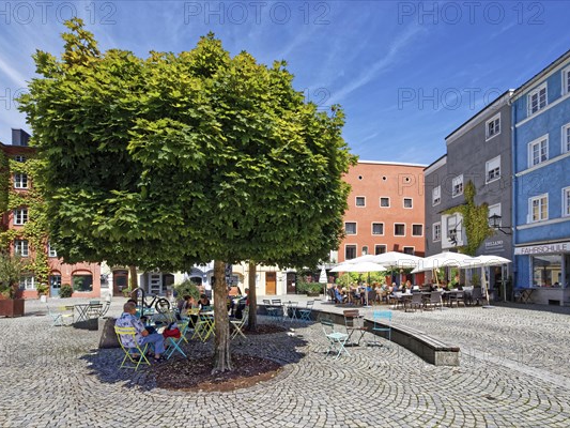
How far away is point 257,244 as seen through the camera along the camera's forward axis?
7.24 meters

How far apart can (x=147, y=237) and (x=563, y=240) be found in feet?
77.4

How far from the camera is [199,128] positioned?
6.43 metres

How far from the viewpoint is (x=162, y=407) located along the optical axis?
6498 mm

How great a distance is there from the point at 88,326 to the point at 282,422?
12.8 metres

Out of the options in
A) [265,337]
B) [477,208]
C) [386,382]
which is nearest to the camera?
[386,382]

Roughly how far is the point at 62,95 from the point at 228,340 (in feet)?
17.6

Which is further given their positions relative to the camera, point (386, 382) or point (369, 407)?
point (386, 382)

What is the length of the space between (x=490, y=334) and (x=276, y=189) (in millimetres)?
10008

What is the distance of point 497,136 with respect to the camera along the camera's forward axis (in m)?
28.7

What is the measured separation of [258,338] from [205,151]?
8002mm

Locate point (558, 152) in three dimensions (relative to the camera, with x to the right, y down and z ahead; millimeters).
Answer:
(15407, -3463, 23270)

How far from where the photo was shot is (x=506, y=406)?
6353mm

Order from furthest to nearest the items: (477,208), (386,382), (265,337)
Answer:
(477,208) → (265,337) → (386,382)

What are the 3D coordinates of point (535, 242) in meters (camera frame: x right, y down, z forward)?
(14.91, 1.69, 24.65)

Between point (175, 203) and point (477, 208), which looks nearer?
point (175, 203)

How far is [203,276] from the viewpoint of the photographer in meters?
44.4

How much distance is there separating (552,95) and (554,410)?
76.1ft

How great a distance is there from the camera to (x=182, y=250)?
691 centimetres

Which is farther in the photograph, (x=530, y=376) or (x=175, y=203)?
(x=530, y=376)

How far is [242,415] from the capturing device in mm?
6068

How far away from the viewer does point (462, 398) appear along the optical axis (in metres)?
6.69

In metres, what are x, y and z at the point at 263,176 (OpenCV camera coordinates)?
(-0.34, -0.59, 6.51)
